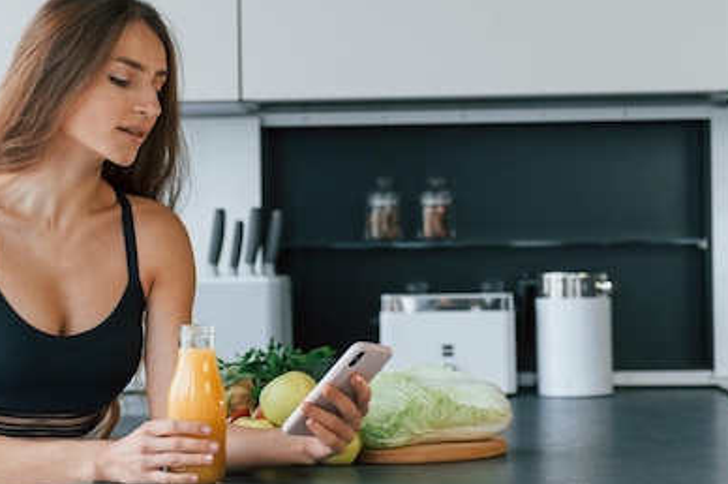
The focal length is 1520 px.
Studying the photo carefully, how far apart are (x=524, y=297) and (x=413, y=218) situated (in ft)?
1.18

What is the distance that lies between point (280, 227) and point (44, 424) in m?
1.47

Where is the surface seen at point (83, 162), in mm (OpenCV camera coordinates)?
(-390, -111, 2107)

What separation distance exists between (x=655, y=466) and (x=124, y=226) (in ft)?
2.62

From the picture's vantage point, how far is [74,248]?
208 cm

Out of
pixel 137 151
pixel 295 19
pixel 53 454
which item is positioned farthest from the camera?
pixel 295 19

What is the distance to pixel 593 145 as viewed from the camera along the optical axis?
372 cm

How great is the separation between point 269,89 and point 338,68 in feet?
0.51

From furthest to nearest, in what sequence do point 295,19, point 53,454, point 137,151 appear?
point 295,19 → point 137,151 → point 53,454

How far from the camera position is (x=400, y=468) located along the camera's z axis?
1.88 m

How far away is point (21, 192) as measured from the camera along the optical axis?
6.89ft

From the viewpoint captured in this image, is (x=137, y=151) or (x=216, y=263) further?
(x=216, y=263)

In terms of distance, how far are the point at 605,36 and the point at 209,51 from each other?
2.79 feet

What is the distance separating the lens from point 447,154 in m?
3.73

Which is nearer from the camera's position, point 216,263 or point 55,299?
point 55,299

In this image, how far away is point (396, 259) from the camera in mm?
3740

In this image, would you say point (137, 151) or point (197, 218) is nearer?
point (137, 151)

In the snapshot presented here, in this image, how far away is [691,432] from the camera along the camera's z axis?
7.77 ft

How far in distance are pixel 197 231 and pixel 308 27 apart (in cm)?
63

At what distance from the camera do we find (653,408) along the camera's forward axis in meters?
3.06

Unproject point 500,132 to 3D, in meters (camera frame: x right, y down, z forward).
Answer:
(0.33, -0.27, 3.72)

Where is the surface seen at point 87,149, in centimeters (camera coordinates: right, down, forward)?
(-38, -13, 210)

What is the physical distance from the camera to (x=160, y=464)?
5.47 feet
